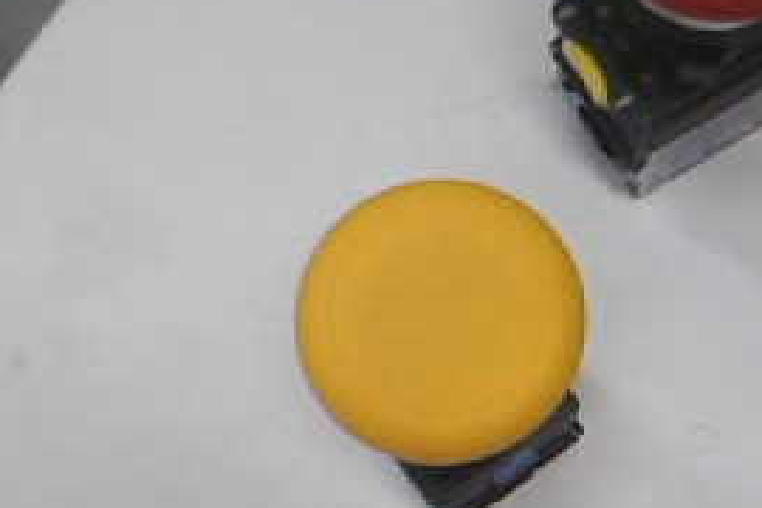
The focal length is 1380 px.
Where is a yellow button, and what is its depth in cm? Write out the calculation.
Position in the image: (444, 294)
Edges: (297, 323), (582, 323)
Size in the image = 582 - 297 = 285 px
True size ≈ 3.7 cm
Distance = focal length · true size / size in the image = 1380 · 3.7 / 285 = 17.9 cm
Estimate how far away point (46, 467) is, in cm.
25.0
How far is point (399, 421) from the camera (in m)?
0.176
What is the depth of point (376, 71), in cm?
26.5
